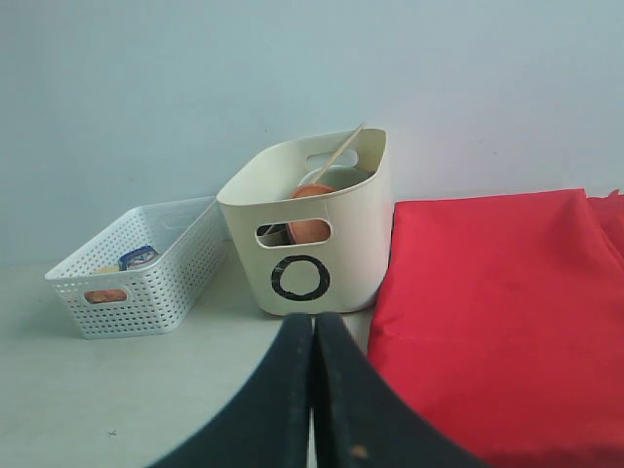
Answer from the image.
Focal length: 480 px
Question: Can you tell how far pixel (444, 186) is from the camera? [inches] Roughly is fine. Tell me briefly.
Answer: The scene depth at pixel (444, 186) is 27 inches.

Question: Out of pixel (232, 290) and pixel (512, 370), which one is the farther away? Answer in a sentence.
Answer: In terms of distance to the camera, between pixel (232, 290) and pixel (512, 370) the larger belongs to pixel (232, 290).

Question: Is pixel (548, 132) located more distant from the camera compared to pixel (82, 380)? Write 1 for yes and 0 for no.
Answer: 1

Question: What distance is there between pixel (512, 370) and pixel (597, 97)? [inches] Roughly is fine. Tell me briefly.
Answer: Going straight from pixel (512, 370) to pixel (597, 97) covers 16 inches.

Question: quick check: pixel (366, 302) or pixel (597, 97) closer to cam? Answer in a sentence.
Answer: Checking pixel (366, 302) against pixel (597, 97), the one with less depth is pixel (366, 302).

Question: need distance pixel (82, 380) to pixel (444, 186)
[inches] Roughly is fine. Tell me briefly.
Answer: Straight-line distance, pixel (82, 380) to pixel (444, 186): 20 inches.

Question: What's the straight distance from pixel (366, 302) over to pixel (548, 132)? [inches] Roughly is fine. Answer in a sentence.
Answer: The vector from pixel (366, 302) to pixel (548, 132) has a length of 13 inches.

